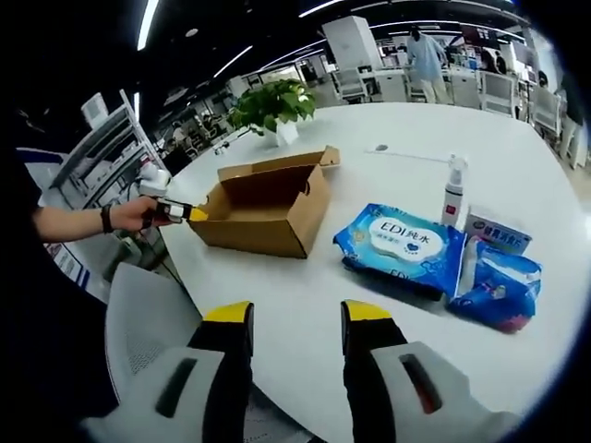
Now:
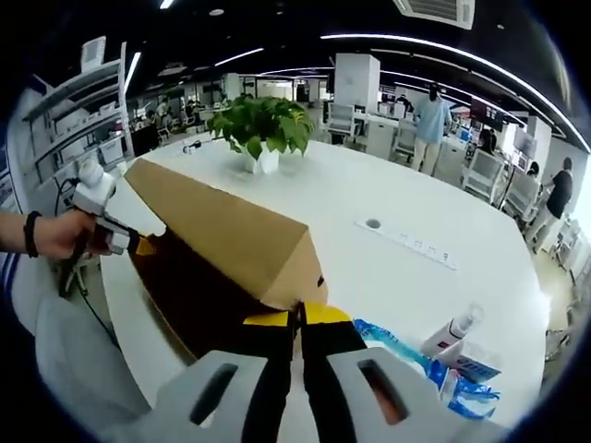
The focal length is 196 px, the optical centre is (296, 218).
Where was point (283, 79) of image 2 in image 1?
[284, 66]
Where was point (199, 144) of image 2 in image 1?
[227, 144]
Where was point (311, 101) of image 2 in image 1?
[320, 78]
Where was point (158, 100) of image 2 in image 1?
[173, 126]
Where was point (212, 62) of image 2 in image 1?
[210, 75]
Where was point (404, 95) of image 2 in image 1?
[403, 43]
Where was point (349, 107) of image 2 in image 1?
[353, 70]
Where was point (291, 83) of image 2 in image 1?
[294, 67]
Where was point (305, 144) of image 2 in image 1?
[312, 109]
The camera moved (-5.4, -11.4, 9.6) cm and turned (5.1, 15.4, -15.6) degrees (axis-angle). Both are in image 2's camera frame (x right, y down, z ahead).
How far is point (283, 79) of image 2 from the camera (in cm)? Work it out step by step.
In image 1: (284, 66)
Lens distortion: too large to triangulate
Depth by eye ~ 538.7 cm
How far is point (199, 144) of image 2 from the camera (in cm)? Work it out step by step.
In image 1: (227, 144)
Lens distortion: too large to triangulate
Depth by eye ~ 109.8 cm
